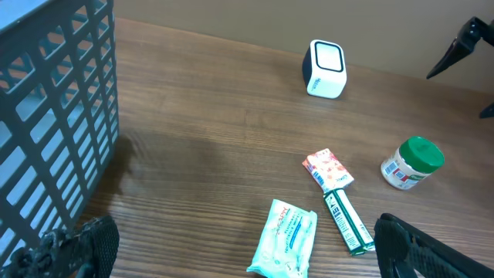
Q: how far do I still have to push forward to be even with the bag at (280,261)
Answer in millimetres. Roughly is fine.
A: 139
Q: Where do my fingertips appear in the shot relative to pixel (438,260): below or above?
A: Above.
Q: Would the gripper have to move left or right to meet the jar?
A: right
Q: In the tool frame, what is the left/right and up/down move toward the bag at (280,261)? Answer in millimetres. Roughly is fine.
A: 40 right, 197 down
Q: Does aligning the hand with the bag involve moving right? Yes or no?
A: Yes.
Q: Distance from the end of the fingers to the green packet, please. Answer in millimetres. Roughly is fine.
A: 322
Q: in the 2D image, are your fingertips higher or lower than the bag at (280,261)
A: Higher.
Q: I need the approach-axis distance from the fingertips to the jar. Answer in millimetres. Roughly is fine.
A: 288
